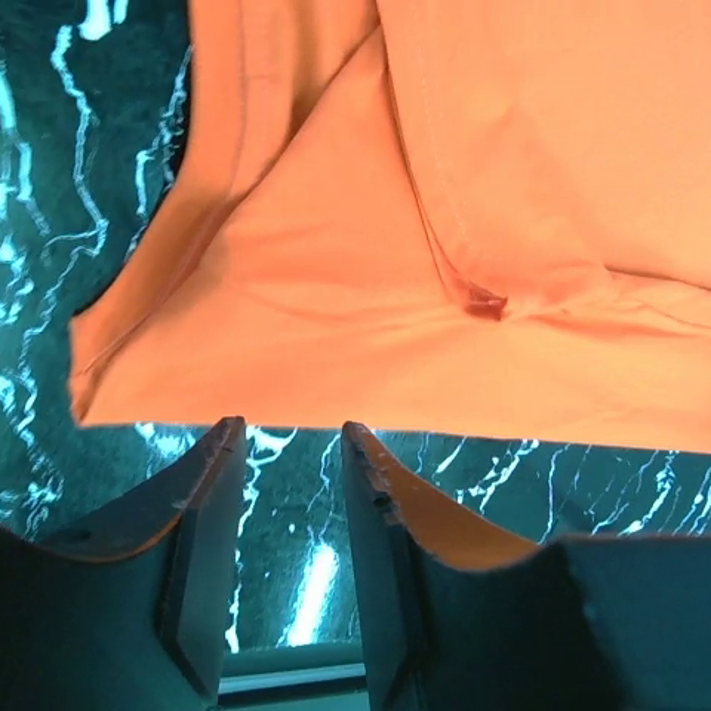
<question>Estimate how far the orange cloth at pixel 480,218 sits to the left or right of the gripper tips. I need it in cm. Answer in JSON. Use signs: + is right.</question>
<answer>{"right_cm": 8}</answer>
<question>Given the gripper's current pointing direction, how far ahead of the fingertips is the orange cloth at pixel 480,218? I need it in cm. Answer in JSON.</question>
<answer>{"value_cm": 13}</answer>
